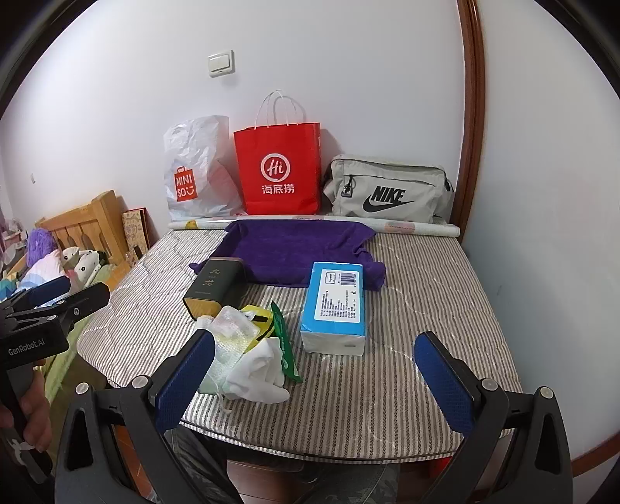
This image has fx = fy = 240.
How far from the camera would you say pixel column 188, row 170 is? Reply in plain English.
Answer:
The camera is separated from pixel column 188, row 170 by 58.3 cm.
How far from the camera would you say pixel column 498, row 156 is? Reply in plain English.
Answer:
The camera is separated from pixel column 498, row 156 by 48.3 cm.
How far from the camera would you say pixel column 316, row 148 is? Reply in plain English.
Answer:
The camera is separated from pixel column 316, row 148 by 59.6 cm.
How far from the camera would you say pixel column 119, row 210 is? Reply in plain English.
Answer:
The camera is separated from pixel column 119, row 210 by 82.8 cm.
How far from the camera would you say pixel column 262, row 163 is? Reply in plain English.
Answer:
The camera is separated from pixel column 262, row 163 by 61.9 cm.
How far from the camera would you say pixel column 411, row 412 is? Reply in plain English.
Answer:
The camera is separated from pixel column 411, row 412 by 26.0 cm.
